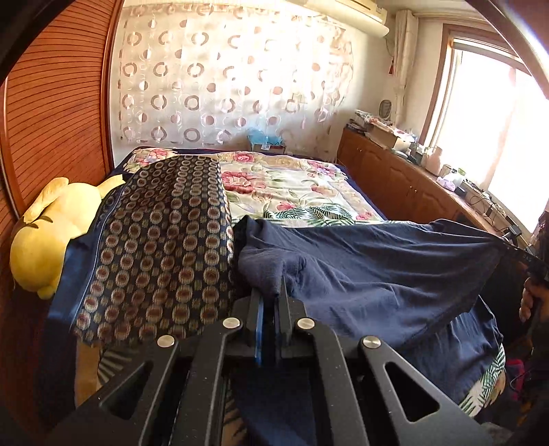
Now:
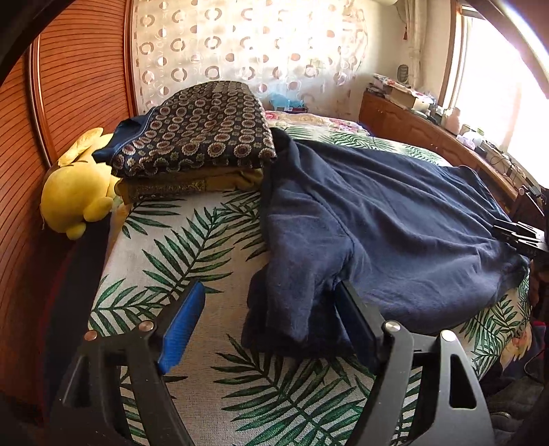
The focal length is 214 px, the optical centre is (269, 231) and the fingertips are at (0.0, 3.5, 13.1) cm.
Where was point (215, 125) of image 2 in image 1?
[174, 268]
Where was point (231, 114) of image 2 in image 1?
[191, 249]
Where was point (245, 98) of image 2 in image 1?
[210, 214]
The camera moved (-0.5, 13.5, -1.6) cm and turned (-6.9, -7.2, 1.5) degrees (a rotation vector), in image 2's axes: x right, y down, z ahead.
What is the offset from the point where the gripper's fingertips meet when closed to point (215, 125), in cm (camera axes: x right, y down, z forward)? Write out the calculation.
In image 1: (174, 268)
Lens distortion: too large to triangulate
Depth by eye: about 21.0 cm
Right of the camera: about -5.9 cm
Down from the camera: about -11.7 cm
Offset = (right, down, depth) - fingertips = (-5.9, -11.7, 21.0) - (0.0, 3.5, 13.1) = (-5.9, -15.2, 7.9) cm
If I closed now, would that point be between the fingertips? no
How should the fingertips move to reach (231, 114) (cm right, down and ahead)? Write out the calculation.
In image 1: (191, 249)
Lens distortion: too large to triangulate
Depth by eye: about 22.6 cm
Right of the camera: about -4.6 cm
Down from the camera: about -14.2 cm
Offset = (right, down, depth) - fingertips = (-4.6, -14.2, 22.6) - (0.0, 3.5, 13.1) = (-4.6, -17.7, 9.5) cm
If I closed now, would that point be between the fingertips? no
